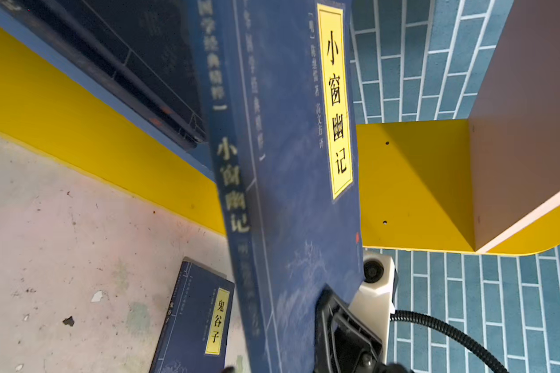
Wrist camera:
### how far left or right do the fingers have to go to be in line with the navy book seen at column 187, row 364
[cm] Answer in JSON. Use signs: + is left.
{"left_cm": 18}

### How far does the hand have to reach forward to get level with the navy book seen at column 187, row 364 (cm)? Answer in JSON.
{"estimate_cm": 22}

